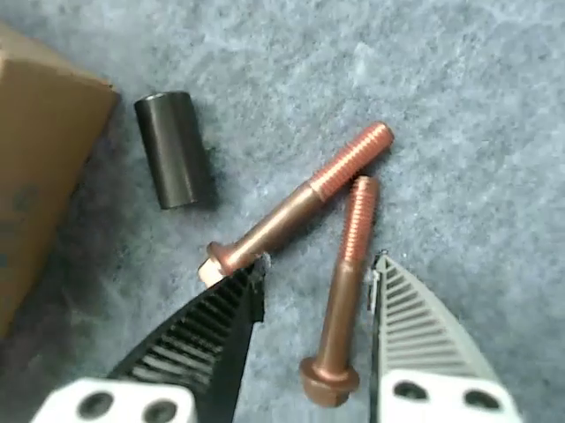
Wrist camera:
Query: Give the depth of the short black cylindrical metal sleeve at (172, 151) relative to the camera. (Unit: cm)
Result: Somewhere near 12.2 cm.
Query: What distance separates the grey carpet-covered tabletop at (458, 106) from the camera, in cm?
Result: The camera is 12.6 cm from the grey carpet-covered tabletop at (458, 106).
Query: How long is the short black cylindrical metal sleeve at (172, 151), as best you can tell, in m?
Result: I'd say 0.035 m.
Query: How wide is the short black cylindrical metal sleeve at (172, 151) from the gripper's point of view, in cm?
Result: roughly 1.8 cm
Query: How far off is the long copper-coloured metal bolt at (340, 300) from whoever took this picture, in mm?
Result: Around 130 mm.
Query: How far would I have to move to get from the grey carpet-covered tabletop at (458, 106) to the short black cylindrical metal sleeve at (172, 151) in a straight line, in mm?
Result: I get 91 mm.
